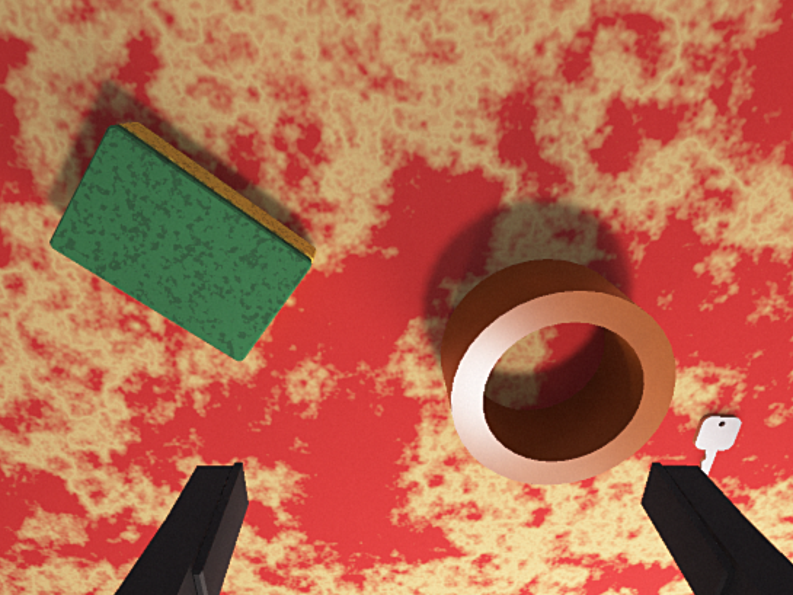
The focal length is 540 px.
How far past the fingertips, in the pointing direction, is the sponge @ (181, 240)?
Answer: Looks like 0.165 m.
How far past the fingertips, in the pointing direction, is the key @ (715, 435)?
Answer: Looks like 0.189 m.
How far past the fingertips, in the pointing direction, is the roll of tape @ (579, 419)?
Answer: Looks like 0.170 m.
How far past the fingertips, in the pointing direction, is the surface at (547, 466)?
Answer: Looks like 0.143 m.
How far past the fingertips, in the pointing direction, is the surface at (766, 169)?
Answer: Looks like 0.196 m.
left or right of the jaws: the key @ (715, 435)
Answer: Right for the key @ (715, 435).
